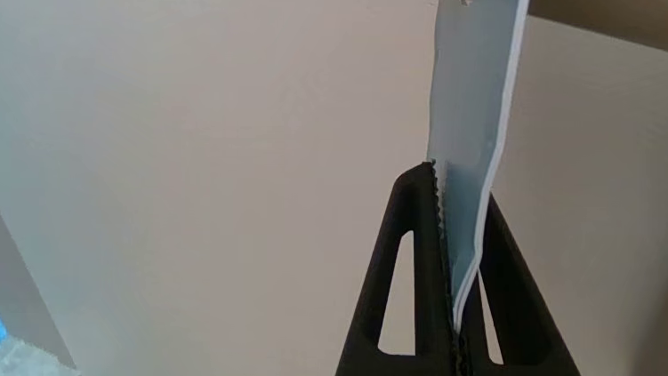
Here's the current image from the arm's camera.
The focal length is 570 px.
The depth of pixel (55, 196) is 0.615 metres.
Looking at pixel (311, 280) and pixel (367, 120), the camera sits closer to pixel (367, 120).
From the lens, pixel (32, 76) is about 0.488 metres away.
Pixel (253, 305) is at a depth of 0.399 metres.
